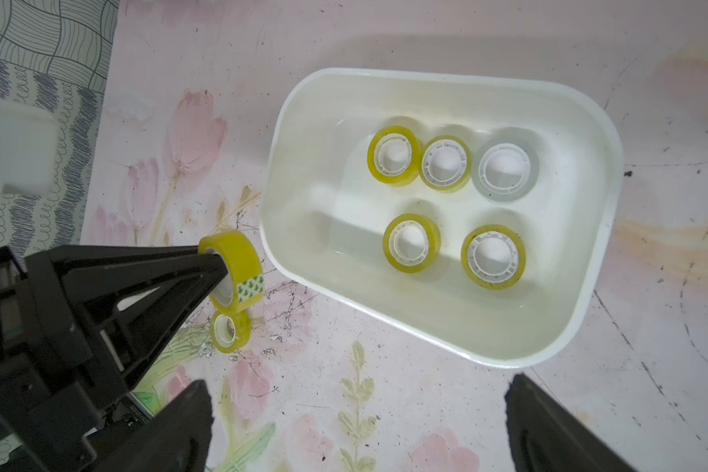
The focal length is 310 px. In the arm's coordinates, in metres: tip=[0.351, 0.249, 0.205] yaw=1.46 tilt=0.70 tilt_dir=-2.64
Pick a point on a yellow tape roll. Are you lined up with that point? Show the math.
Yellow tape roll: at (495, 257)
Spot straight below the gripper: (452, 301)
Gap right in the image ≈ 0.033 m
Gap up in the image ≈ 0.034 m
Image right, in the arm's axes = (cos(yaw), sin(yaw)) = (cos(1.46), sin(1.46)) = (0.111, 0.994)
Image up, in the arm's axes = (-sin(yaw), cos(yaw)) = (-0.994, 0.111)
Move = gap right · image right + gap up · image up = 0.033 · (0.111, 0.994) + 0.034 · (-0.994, 0.111) = (-0.030, 0.037) m
New position = tip + move = (0.351, 0.249) + (-0.030, 0.037) = (0.321, 0.286) m
Distance to move = √((-0.030)² + 0.037²) = 0.048 m
Lined up (within 0.02 m)? 0.048 ≥ 0.02, so no
